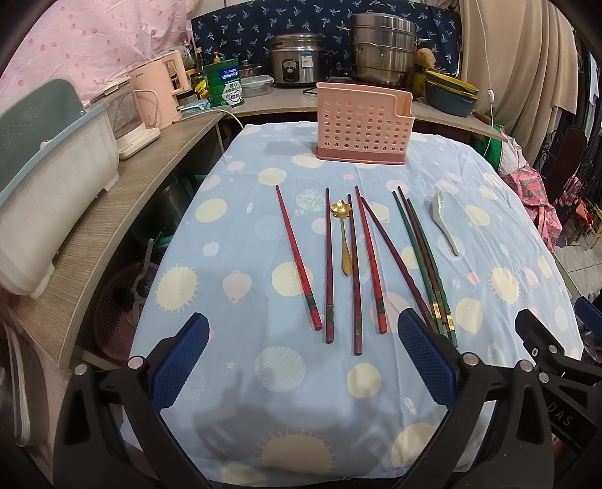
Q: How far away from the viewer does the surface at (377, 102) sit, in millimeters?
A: 328 millimeters
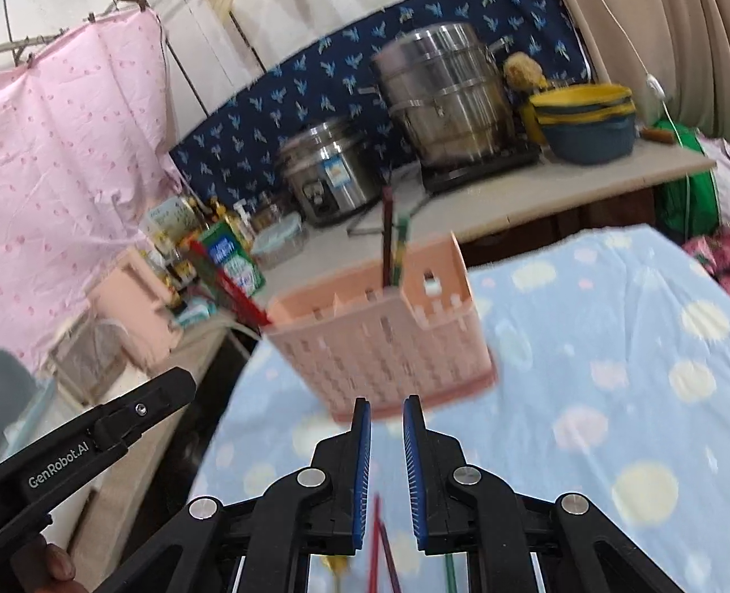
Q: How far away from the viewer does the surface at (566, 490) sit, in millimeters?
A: 199 millimeters
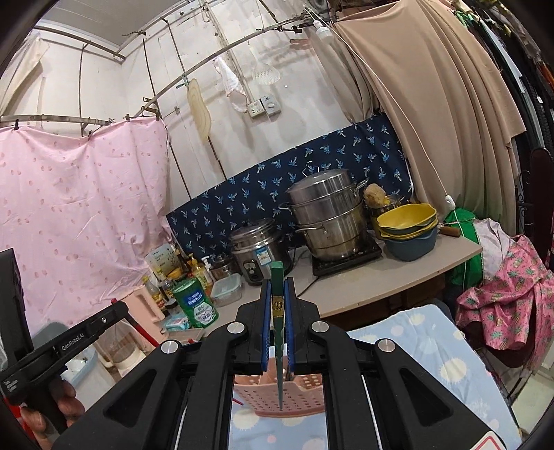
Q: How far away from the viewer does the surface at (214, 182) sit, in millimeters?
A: 1269 millimeters
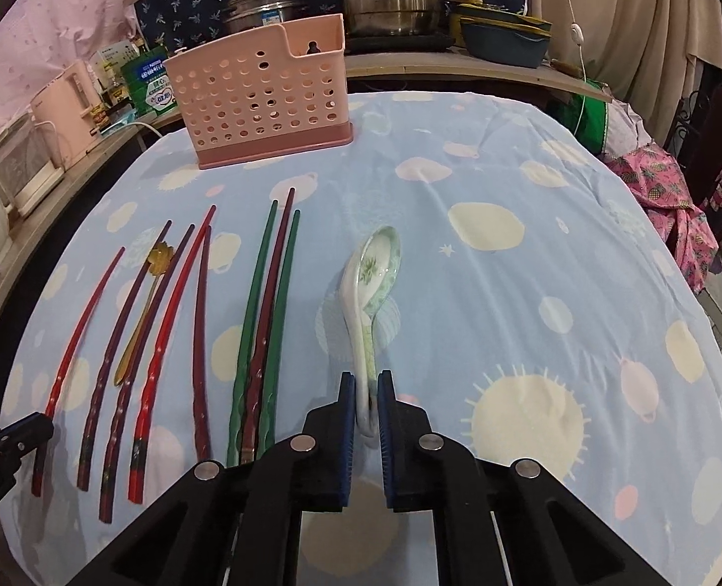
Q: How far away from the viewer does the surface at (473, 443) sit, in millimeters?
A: 121 millimeters
